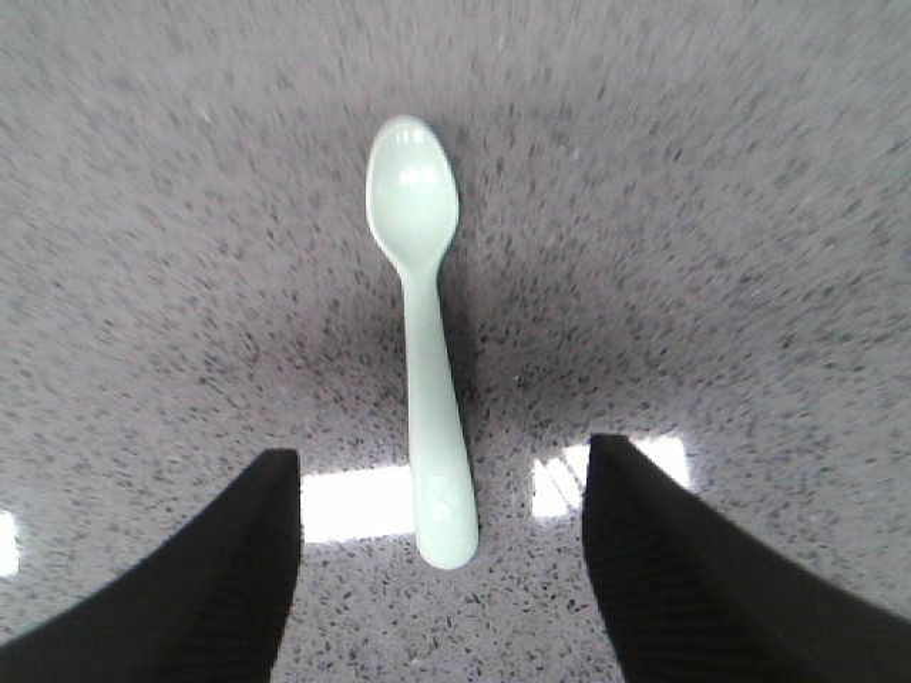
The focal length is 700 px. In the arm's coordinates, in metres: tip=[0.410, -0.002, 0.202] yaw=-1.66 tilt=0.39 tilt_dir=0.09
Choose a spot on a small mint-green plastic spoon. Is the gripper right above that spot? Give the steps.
Small mint-green plastic spoon: at (413, 198)
Where the gripper would land: (458, 397)
Offset right in the image ≈ -0.016 m
Offset up in the image ≈ 0.071 m
Image right, in the arm's axes = (cos(yaw), sin(yaw)) = (cos(-1.66), sin(-1.66)) = (-0.089, -0.996)
Image up, in the arm's axes = (-sin(yaw), cos(yaw)) = (0.996, -0.089)
Move = offset right · image right + offset up · image up = -0.016 · (-0.089, -0.996) + 0.071 · (0.996, -0.089) = (0.072, 0.010) m
Target = tip + move = (0.410, -0.002) + (0.072, 0.010) = (0.482, 0.008) m
Distance to move = √(0.072² + 0.010²) = 0.073 m
Lined up (within 0.02 m)? 0.073 ≥ 0.02, so no
